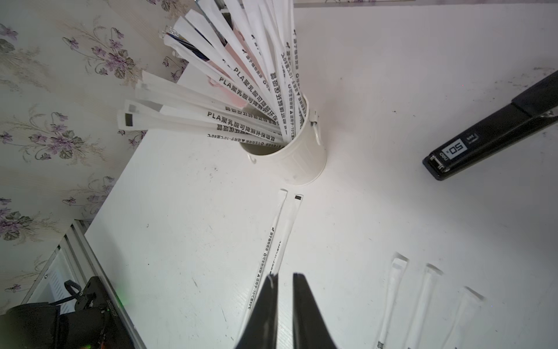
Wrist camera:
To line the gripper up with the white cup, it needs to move 2 centimetres right.
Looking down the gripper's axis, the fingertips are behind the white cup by 16 centimetres.
